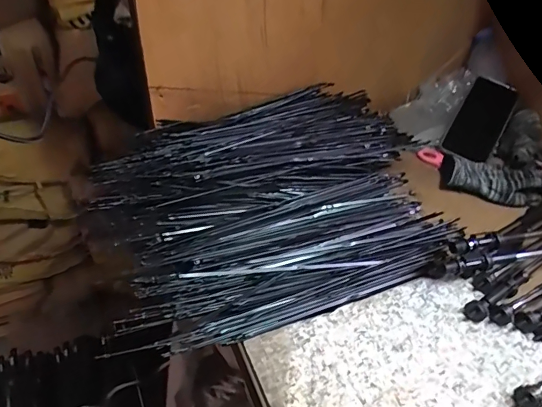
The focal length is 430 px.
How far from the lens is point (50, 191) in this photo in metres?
1.091

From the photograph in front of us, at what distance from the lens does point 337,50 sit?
2.265 ft

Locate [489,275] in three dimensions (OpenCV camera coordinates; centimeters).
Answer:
(22.2, 7.3, 43.3)

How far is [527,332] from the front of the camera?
39.5 centimetres

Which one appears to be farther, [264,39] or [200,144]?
[264,39]

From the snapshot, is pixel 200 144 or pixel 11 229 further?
pixel 11 229

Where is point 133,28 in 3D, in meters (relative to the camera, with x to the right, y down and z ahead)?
(-0.172, -0.218, 0.532)

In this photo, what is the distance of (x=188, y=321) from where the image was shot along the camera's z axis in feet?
1.293

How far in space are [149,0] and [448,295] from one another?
1.547ft

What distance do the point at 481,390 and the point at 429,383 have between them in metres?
0.043

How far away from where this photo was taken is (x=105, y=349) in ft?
3.122

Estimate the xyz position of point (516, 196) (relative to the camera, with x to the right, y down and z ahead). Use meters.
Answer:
(0.328, -0.010, 0.569)

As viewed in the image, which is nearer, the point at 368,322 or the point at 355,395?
the point at 355,395

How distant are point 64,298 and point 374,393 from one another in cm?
121.2

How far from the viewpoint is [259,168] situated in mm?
516

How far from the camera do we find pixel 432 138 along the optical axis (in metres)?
0.681

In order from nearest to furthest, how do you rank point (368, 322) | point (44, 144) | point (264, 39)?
point (368, 322) → point (264, 39) → point (44, 144)

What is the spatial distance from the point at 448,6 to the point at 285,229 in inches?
19.42

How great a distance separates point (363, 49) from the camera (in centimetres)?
70.9

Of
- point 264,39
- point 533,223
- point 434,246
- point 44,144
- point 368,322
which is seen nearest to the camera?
point 368,322

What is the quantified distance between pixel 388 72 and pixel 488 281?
45.6 cm

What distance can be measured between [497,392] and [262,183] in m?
0.311

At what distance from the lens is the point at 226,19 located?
57.7 centimetres
